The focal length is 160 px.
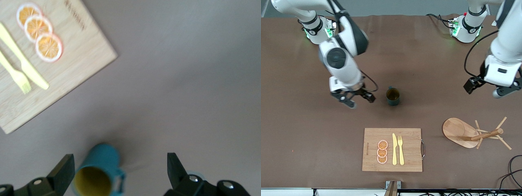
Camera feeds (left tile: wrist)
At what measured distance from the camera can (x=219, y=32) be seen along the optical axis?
1.062ft

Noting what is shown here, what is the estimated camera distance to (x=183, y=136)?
1.189 ft

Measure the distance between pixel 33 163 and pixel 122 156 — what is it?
229mm

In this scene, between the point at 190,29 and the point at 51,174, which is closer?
the point at 51,174

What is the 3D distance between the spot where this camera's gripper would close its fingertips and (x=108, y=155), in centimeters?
18.1

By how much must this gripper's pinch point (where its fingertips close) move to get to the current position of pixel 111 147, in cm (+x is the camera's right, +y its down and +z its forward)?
(-3.6, 5.4, 20.7)

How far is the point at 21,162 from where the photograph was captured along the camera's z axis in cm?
39.8

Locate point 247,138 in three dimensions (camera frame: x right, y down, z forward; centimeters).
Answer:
(26.3, 9.0, 35.4)

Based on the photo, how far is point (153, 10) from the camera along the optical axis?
32.5 centimetres

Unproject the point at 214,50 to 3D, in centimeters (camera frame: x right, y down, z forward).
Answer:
(17.5, -10.1, 33.0)

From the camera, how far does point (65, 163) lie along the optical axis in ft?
0.423

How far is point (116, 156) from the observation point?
0.358 m

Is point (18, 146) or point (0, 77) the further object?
point (18, 146)

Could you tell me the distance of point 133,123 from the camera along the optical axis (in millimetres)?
364

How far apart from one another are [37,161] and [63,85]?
0.215 meters

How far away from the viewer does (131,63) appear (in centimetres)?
34.4

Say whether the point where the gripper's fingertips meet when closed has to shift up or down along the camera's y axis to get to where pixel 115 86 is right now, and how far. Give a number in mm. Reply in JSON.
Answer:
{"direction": "up", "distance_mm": 86}

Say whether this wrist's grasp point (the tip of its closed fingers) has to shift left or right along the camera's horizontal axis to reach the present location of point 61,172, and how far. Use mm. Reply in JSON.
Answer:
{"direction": "left", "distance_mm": 43}

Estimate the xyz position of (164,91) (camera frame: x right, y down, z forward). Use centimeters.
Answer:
(7.2, -1.7, 34.9)

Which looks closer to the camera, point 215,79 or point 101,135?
point 215,79

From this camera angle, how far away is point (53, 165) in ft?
1.293

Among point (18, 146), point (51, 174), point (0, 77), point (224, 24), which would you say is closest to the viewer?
point (51, 174)

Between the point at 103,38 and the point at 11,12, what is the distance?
0.636ft

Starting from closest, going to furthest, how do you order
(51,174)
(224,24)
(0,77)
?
(51,174), (224,24), (0,77)

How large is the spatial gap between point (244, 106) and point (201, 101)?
9.3cm

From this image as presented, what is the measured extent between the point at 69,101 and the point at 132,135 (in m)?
0.165

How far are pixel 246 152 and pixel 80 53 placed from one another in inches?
17.02
